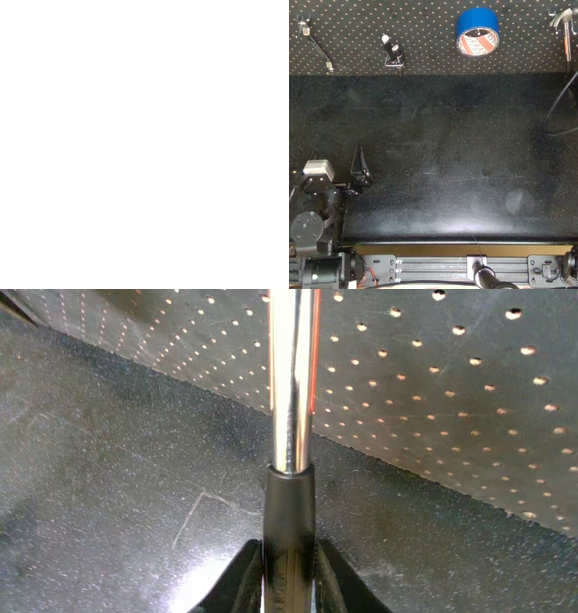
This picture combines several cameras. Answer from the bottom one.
wrist view, how much up or down to line the jaws with the chrome shaft at (291, 379)?
A. up: 57 mm B. down: 57 mm
A.

In this picture, how far from the camera is the chrome shaft at (291, 379)?
A. 36 mm B. 11 mm C. 20 mm D. 66 mm
D.

